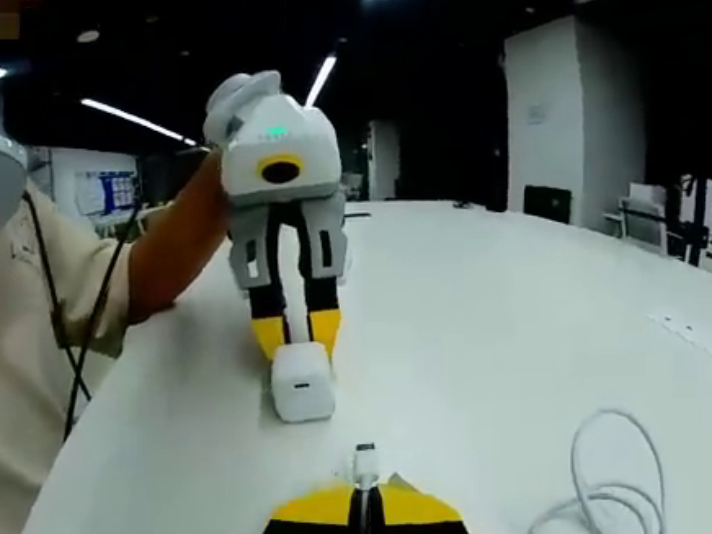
Which one is closer up, pixel (601, 178) or pixel (278, 123)?
Answer:
pixel (278, 123)
Let me know the depth of pixel (206, 518). Use cm.
Answer:
about 11.8 centimetres
Taking 57 centimetres as the threshold, is pixel (249, 270) beyond it from the camera? Yes or no?
Answer:
no
Which is more close to camera, pixel (100, 247) or pixel (511, 105)?
Answer:
pixel (100, 247)
